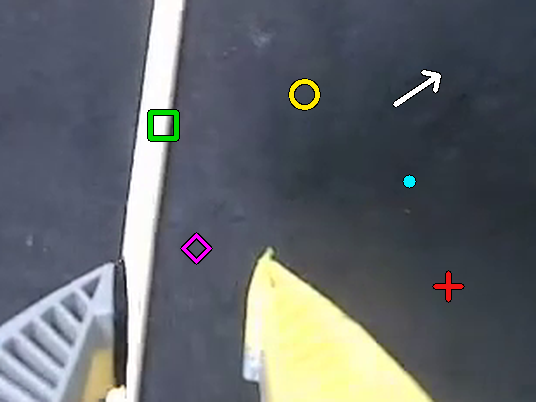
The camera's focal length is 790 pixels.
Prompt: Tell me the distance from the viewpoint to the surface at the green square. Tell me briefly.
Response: The depth is 6.5in.

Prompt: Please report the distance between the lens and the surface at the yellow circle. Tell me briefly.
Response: That's 6.4in.

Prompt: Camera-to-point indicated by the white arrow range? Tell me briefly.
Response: It's roughly 6.3in from the lens.

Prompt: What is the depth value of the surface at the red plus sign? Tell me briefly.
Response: Roughly 6.6in from the viewpoint.

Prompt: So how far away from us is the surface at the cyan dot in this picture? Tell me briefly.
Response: About 6.4in.

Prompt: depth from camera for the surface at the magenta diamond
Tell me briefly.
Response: The depth is 6.6in.

